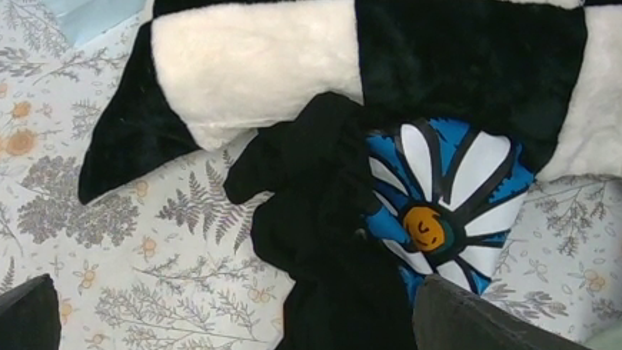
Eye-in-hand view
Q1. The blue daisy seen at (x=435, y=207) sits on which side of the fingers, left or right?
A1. Hmm, right.

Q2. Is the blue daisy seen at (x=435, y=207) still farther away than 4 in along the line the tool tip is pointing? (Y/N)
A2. Y.

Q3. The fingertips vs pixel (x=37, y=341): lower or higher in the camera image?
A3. In the camera image, the fingertips appear higher than pixel (x=37, y=341).

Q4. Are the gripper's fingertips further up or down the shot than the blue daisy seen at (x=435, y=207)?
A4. The gripper's fingertips are further down in the shot.

